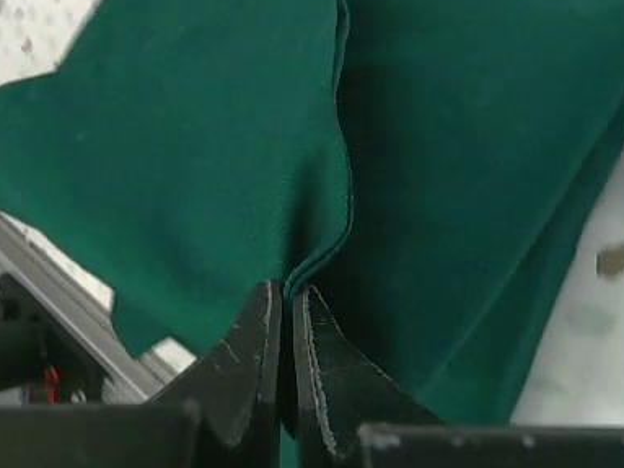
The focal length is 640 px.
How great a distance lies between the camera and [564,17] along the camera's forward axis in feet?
0.744

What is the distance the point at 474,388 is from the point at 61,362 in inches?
16.72

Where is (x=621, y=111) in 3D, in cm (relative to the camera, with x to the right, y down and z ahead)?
(11.3, -4.5, 23.5)

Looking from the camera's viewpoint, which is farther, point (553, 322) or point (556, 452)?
point (553, 322)

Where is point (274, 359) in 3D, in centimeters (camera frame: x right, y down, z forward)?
(-0.6, 1.9, 9.7)

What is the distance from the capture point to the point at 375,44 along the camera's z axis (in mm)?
242

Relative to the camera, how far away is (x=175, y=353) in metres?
0.461

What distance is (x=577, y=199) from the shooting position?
244 mm

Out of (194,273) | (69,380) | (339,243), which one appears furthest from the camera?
(69,380)

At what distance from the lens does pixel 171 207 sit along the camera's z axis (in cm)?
19.0

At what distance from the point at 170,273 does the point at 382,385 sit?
0.360ft

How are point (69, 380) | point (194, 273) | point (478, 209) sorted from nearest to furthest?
point (194, 273), point (478, 209), point (69, 380)

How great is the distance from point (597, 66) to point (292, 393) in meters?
0.172

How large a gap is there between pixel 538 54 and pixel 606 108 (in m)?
0.030

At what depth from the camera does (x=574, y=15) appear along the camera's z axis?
226mm

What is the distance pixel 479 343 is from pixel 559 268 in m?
0.043

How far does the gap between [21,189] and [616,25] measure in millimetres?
228

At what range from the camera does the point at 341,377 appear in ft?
0.294

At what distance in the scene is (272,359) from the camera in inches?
3.81

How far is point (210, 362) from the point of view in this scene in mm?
95

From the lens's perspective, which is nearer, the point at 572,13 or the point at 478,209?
the point at 478,209

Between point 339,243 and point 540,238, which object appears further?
point 540,238

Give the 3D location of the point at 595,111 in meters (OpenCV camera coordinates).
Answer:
(0.096, -0.041, 0.218)
